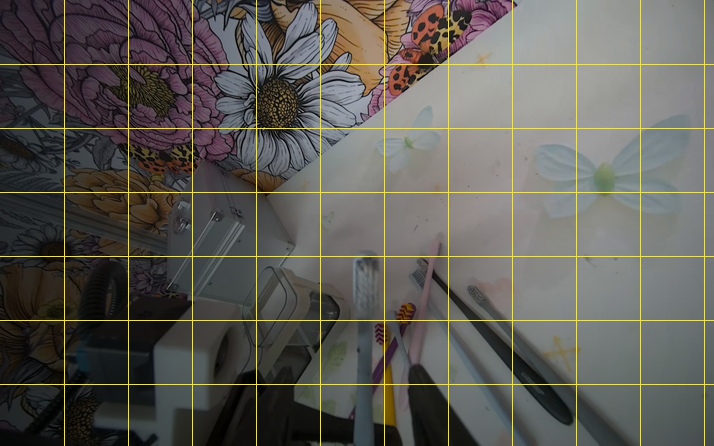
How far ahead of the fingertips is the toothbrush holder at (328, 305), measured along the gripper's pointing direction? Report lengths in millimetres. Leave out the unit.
210
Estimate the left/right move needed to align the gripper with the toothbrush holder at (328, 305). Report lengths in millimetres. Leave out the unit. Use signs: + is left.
+33
